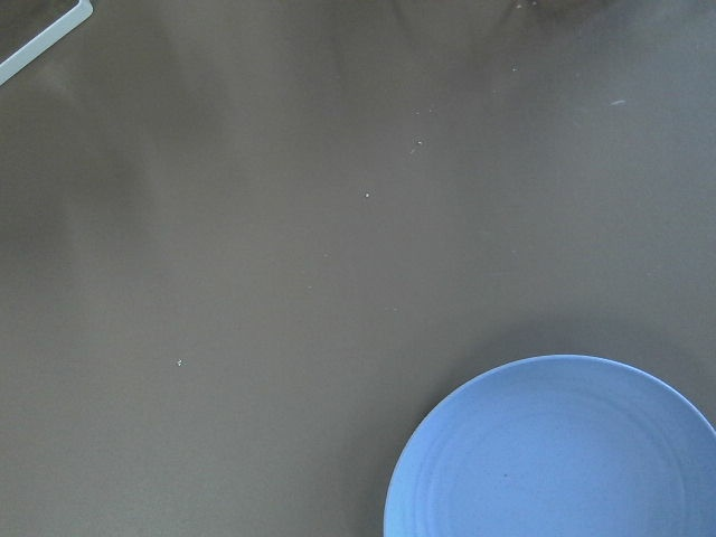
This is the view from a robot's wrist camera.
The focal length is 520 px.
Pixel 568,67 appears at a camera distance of 341 mm.
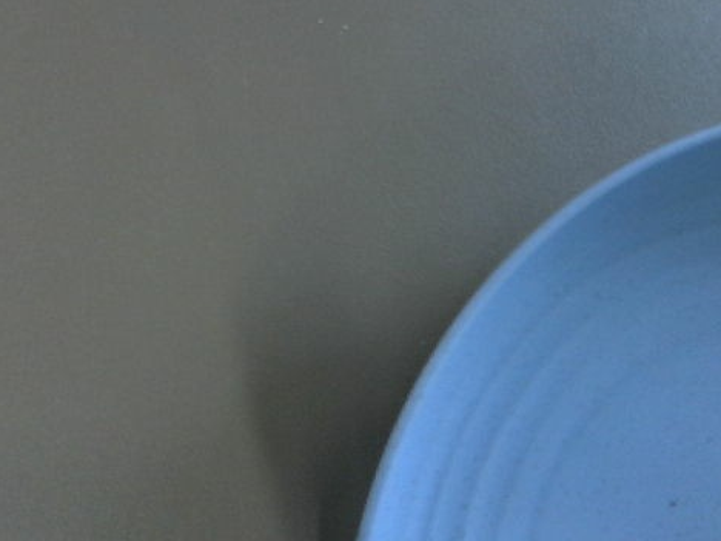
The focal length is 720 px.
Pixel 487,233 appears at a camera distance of 174 mm.
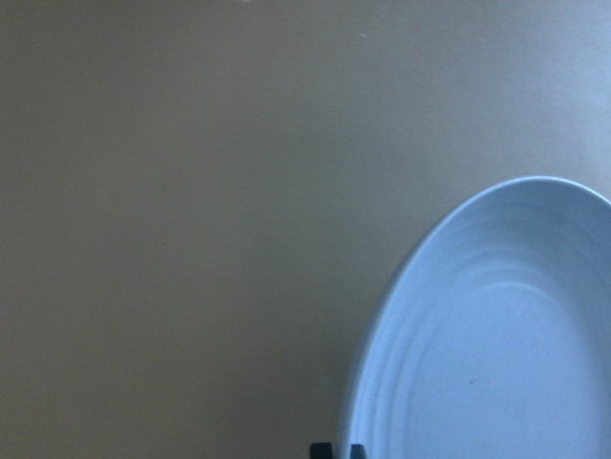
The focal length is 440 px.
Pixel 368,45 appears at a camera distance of 268 mm.
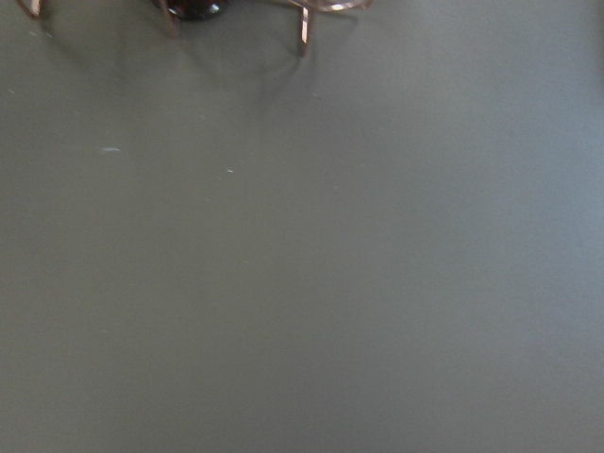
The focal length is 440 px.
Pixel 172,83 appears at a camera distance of 300 mm.
